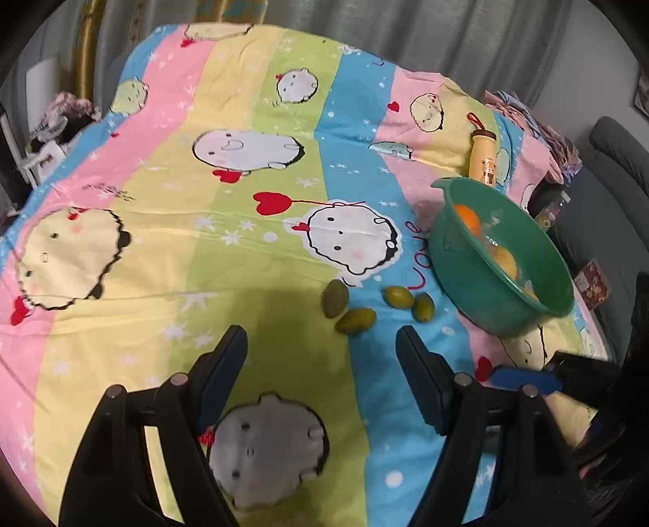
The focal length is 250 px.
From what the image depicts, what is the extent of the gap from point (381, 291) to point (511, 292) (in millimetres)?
113

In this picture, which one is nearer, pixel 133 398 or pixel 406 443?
pixel 133 398

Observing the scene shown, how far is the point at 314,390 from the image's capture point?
5.64 inches

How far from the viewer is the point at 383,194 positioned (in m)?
0.324

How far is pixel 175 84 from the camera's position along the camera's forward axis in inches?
11.95

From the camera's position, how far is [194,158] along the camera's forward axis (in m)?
0.273

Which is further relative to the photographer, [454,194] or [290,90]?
[290,90]

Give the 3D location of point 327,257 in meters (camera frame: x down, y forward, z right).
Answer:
(-0.007, 0.222, 0.002)

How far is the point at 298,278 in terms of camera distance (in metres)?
0.198

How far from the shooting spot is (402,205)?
318 millimetres

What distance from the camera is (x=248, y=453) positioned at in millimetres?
107

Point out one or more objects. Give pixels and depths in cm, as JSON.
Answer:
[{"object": "striped pastel cartoon-print sheet", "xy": [243, 251], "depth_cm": 20.0}]

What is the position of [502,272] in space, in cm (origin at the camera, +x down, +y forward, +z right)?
(0.6, 15.6, 13.6)

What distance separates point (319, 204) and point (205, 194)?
0.126 meters

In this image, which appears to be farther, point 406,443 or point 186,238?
point 186,238

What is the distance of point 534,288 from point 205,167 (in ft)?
1.521

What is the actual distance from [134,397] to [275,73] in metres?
0.493

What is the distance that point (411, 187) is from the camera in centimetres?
36.1
